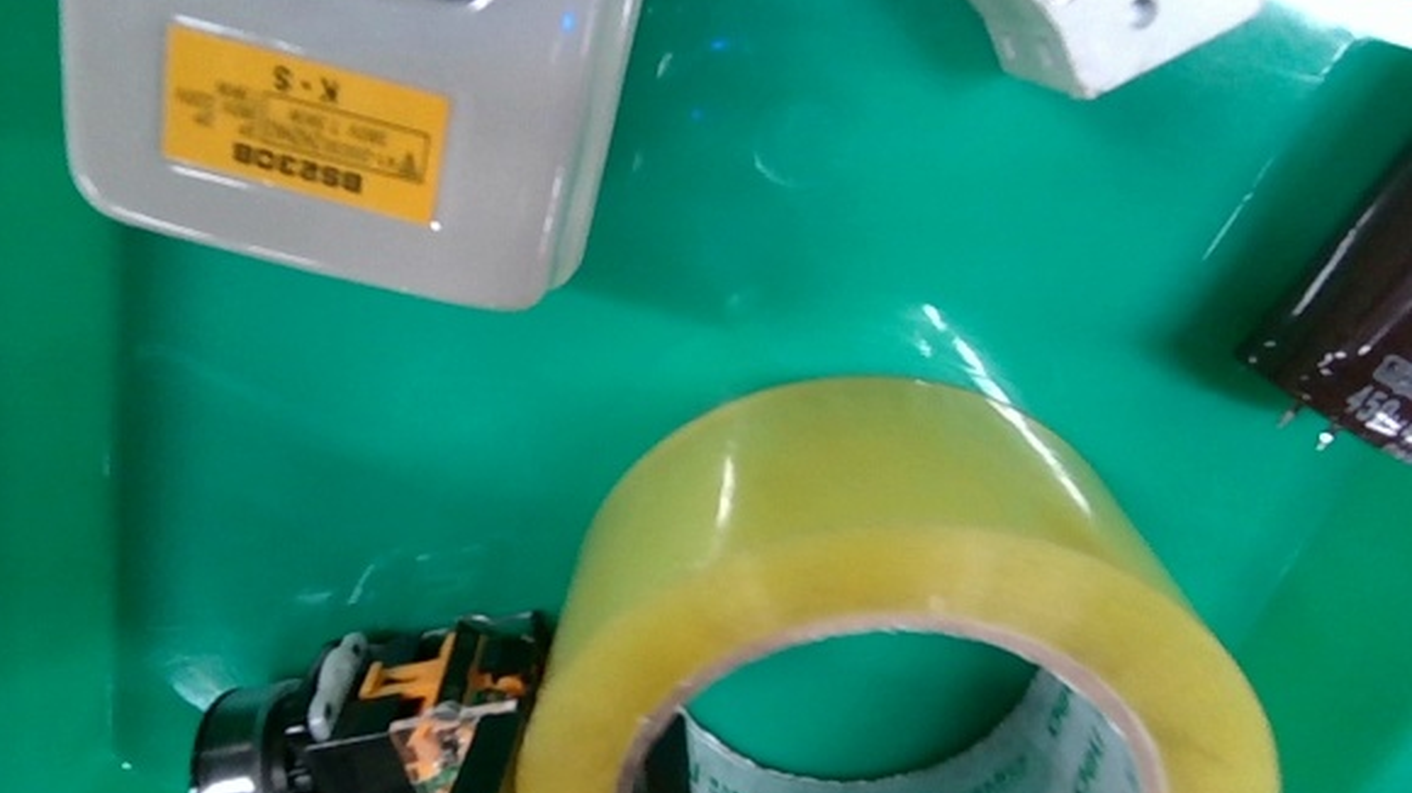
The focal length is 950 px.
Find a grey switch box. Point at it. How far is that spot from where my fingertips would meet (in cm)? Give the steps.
Where the fingertips would meet: pixel (581, 768), depth ~ 16.4 cm
Grey switch box: pixel (344, 37), depth ~ 9.4 cm
Forward = object depth - fingertip depth = 9.4 - 16.4 = -7.0 cm
Right of the fingertips ~ -1.9 cm
Down from the fingertips ~ -10.0 cm
Straight-line distance = sqrt(forward**2 + right**2 + down**2) = sqrt((-7.0)**2 + (-1.9)**2 + (-10.0)**2) = 12.4 cm
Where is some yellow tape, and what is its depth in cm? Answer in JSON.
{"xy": [901, 670], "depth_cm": 18.4}
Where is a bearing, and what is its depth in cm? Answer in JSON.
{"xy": [254, 765], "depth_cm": 17.0}
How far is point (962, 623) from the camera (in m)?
0.122
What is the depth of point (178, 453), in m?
0.175
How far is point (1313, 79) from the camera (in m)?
0.135
